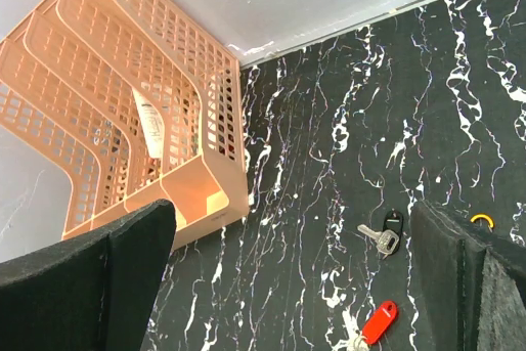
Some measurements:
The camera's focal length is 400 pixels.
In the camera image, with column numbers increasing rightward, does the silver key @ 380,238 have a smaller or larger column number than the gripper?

larger

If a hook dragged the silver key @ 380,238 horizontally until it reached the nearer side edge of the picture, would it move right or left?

right

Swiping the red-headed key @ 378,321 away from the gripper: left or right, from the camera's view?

right

